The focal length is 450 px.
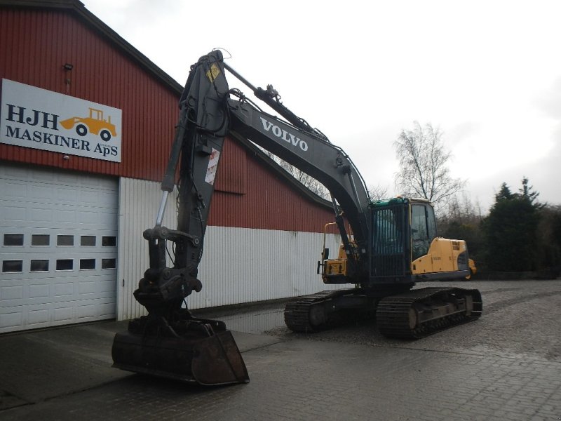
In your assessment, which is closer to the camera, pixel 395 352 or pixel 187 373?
pixel 187 373

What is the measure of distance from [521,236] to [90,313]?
25884 millimetres

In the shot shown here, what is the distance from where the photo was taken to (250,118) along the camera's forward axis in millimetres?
8344

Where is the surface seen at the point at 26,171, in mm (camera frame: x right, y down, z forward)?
(-5815, -890, 10336)

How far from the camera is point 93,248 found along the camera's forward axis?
11430 mm

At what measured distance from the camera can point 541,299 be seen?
15.3 meters

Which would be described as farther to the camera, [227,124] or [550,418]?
[227,124]

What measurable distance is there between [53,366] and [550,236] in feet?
110

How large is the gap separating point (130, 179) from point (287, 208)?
7372 millimetres

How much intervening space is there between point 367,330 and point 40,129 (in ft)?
29.3

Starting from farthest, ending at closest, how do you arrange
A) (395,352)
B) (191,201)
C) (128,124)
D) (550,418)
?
1. (128,124)
2. (395,352)
3. (191,201)
4. (550,418)

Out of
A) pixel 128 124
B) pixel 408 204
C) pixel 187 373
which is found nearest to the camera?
pixel 187 373

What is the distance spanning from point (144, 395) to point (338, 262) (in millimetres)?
6435

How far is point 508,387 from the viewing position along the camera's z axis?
5.82 metres

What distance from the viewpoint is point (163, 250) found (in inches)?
248

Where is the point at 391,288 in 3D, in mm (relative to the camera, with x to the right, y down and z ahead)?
(2704, 1902, 10992)

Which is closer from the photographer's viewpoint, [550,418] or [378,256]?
[550,418]

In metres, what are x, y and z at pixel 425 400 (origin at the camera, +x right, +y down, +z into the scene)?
(1.74, 2.28, 5.42)

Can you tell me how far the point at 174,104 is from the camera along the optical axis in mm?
13625

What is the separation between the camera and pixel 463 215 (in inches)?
2689

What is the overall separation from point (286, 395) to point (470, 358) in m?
3.57

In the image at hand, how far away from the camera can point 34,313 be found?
33.3 feet

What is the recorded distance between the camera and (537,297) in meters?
15.9
